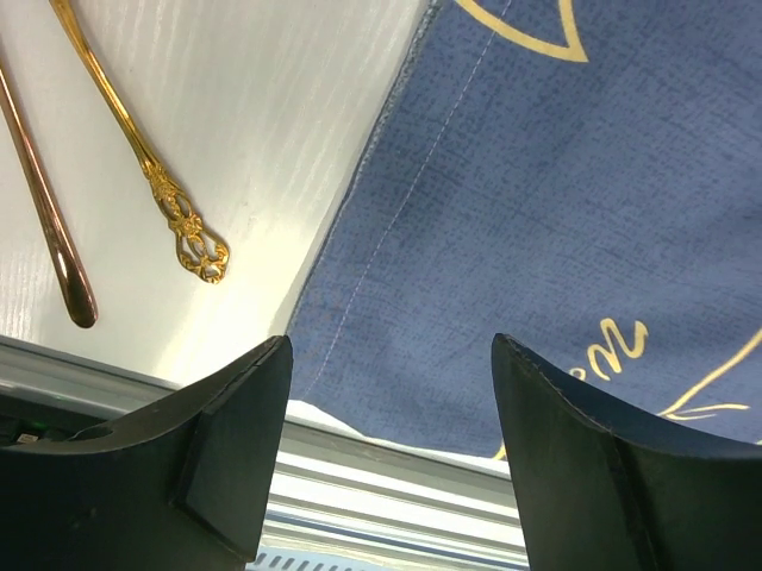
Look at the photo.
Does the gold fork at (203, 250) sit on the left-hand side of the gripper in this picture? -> Yes.
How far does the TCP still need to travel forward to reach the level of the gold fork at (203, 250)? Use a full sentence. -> For the fingertips to be even with the gold fork at (203, 250), the arm must advance 48mm.
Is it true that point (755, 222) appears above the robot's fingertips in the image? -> Yes.
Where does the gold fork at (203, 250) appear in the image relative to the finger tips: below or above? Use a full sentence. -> The gold fork at (203, 250) appears above the finger tips in the image.
